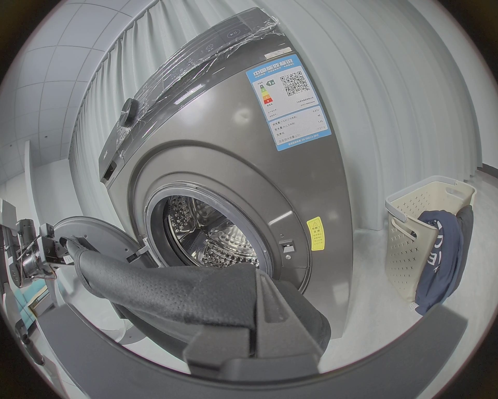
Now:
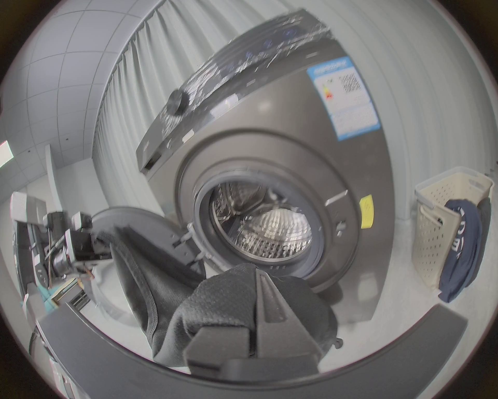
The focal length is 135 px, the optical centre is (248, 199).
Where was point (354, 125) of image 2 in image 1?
[297, 133]
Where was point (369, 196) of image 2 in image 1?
[318, 218]
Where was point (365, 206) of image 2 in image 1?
[313, 228]
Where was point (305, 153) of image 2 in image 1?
[242, 168]
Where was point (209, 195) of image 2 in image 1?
[161, 209]
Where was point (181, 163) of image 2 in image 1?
[132, 175]
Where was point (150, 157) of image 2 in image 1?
[107, 167]
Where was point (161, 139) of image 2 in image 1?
[116, 148]
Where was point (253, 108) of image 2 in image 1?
[190, 119]
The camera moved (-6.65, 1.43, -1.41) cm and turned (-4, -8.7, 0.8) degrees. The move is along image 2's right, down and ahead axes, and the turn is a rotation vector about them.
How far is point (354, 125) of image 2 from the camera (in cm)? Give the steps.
Match in image 1: (297, 133)
Lens distortion: too large to triangulate
Depth by eye ≈ 13.6 cm
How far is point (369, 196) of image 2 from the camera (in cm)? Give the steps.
Match in image 1: (318, 218)
Lens distortion: too large to triangulate
Depth by eye ≈ 16.0 cm
